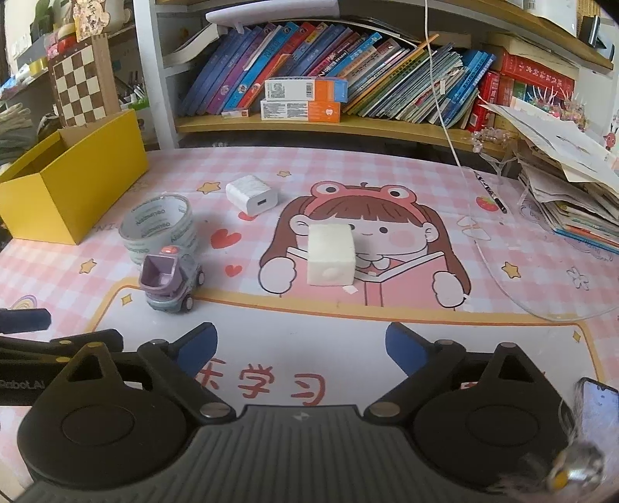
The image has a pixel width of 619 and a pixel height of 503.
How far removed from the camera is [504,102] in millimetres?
423

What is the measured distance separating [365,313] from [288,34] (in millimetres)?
504

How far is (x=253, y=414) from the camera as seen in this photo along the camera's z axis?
2.15 inches

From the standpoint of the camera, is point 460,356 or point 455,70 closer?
point 460,356

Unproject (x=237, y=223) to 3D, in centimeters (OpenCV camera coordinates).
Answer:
(-7.1, -3.9, 32.6)

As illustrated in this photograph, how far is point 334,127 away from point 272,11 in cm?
23.7

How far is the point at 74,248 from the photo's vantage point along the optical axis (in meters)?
0.304

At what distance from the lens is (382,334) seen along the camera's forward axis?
21.5cm

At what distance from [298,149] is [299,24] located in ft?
0.846

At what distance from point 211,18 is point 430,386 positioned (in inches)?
21.12

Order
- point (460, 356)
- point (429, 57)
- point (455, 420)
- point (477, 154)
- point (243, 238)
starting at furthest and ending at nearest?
point (477, 154) > point (429, 57) > point (243, 238) > point (460, 356) > point (455, 420)

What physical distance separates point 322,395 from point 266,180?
0.994 feet

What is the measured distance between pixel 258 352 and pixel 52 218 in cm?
33.1

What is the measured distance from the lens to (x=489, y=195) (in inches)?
14.63

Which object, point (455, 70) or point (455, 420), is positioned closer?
point (455, 420)

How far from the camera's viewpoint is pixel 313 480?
0.124ft

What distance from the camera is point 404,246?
0.290 m

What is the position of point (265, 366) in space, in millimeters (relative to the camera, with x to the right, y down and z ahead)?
(-24, 79, 198)

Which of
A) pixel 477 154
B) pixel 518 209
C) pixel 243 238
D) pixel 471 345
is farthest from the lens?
pixel 477 154

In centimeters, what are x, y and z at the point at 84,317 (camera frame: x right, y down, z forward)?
(-21.5, 6.0, 22.6)

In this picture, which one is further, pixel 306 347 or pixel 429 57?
pixel 429 57

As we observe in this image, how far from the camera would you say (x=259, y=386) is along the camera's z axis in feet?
0.611

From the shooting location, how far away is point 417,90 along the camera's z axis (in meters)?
0.447
